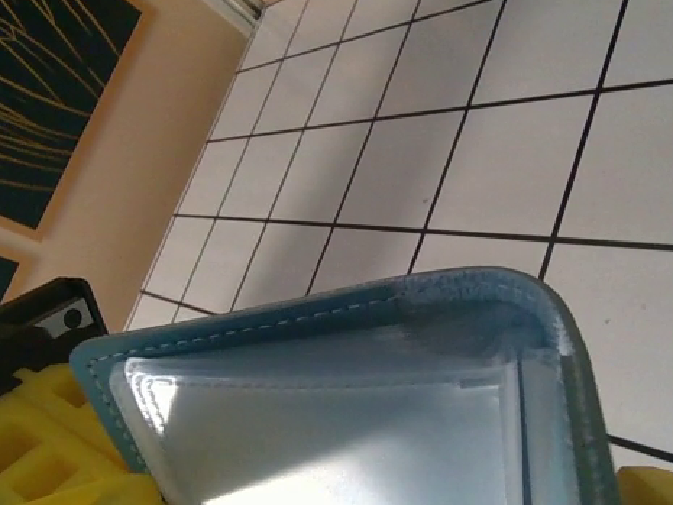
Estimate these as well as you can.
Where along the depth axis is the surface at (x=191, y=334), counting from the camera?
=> Roughly 3.8 inches
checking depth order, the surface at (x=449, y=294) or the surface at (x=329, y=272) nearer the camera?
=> The surface at (x=449, y=294)
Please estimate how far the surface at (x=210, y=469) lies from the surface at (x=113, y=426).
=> Roughly 0.8 inches
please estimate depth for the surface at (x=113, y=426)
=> Roughly 4.0 inches
